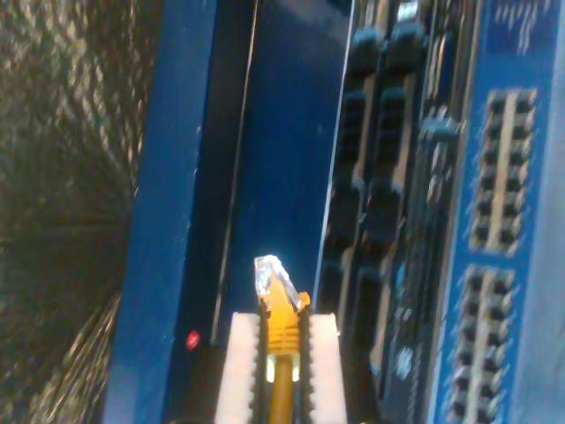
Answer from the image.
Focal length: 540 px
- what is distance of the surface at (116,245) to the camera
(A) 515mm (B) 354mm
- B
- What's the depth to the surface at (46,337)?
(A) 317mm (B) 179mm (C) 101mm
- A
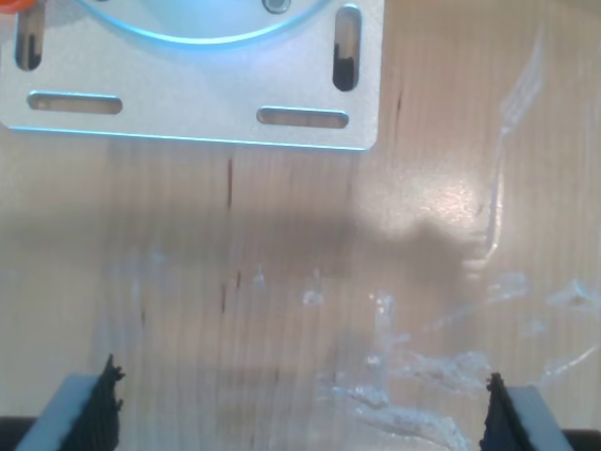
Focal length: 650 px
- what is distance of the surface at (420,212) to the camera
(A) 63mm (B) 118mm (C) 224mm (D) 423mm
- C
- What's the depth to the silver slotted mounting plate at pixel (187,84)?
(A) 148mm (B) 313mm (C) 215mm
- C
